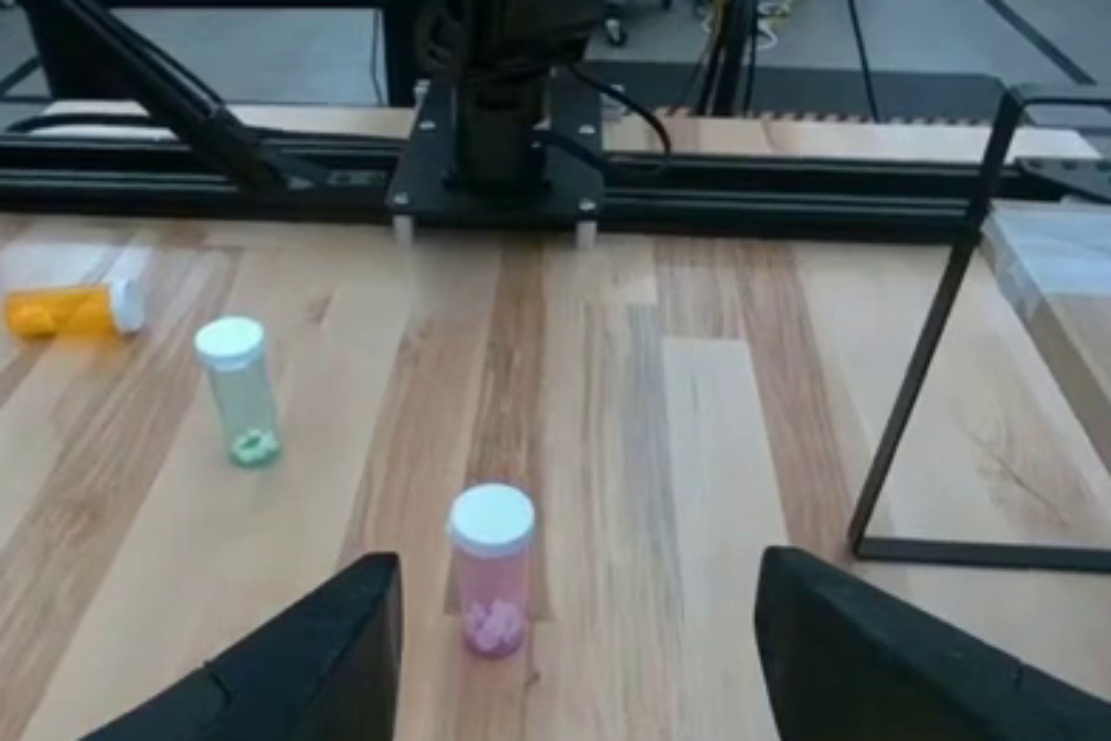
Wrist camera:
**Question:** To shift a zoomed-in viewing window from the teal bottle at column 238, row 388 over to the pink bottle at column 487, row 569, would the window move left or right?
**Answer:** right

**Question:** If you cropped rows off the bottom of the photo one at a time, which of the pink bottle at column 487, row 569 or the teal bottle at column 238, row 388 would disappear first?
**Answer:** the pink bottle

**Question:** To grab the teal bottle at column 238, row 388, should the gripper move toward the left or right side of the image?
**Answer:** left

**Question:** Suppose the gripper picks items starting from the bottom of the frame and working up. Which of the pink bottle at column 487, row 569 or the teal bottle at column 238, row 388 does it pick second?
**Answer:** the teal bottle

